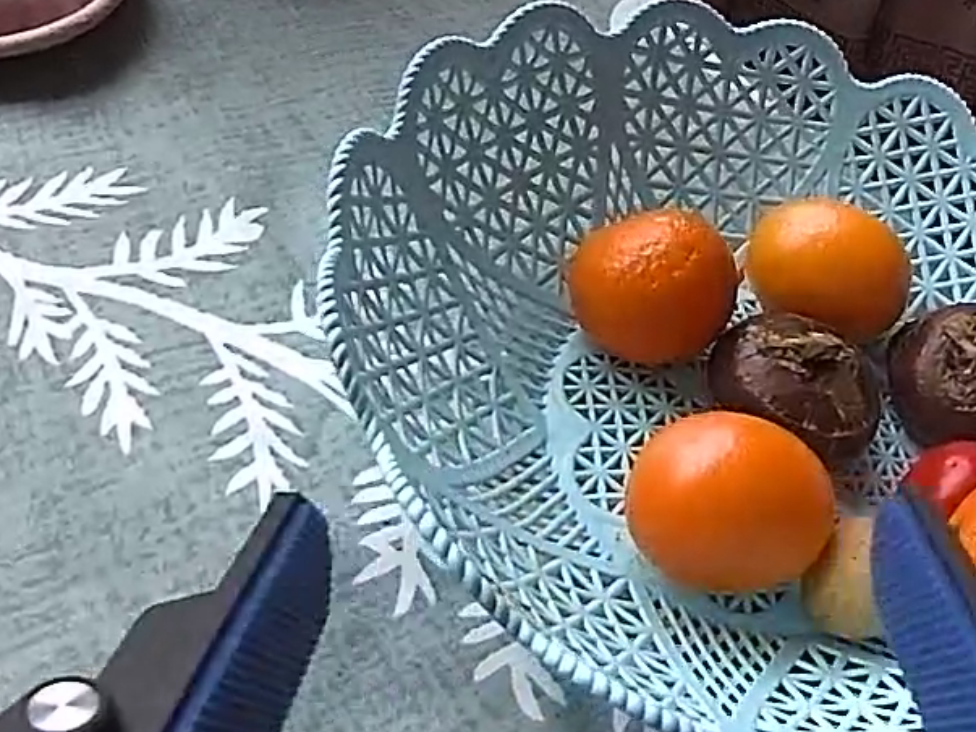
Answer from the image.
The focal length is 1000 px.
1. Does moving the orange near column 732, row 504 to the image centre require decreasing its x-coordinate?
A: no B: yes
B
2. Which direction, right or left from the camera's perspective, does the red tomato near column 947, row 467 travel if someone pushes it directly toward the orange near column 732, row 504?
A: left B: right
A
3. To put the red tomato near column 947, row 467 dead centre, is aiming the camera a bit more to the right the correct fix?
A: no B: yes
B
